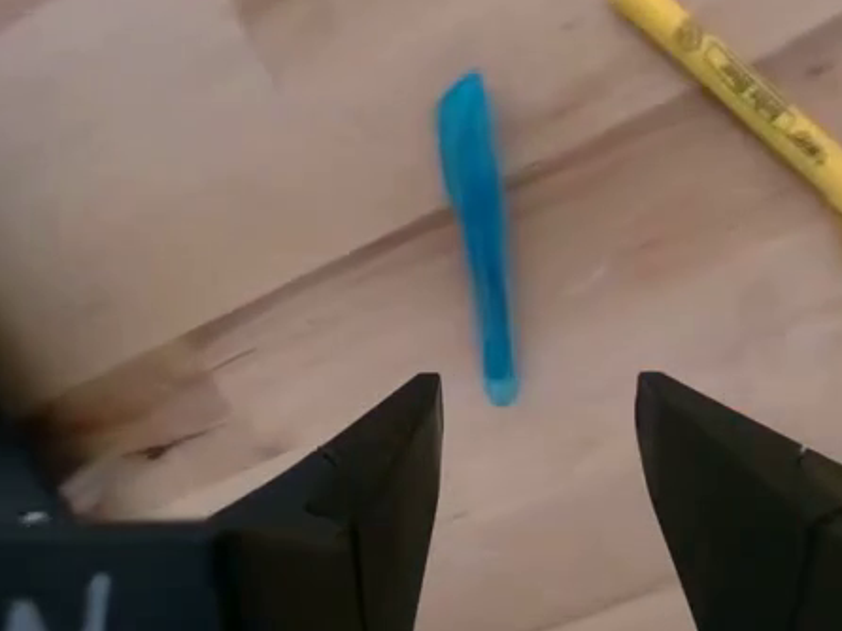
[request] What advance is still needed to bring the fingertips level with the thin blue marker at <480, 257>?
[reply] 0.057 m
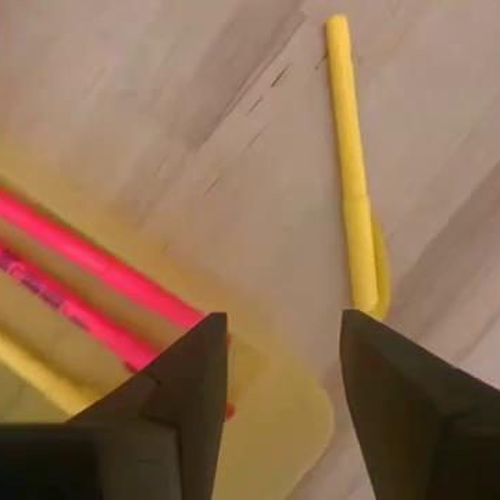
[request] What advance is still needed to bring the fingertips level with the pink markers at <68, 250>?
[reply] 0.083 m
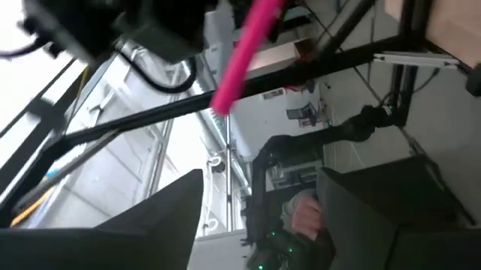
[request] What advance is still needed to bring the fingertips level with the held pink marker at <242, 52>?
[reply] 0.017 m
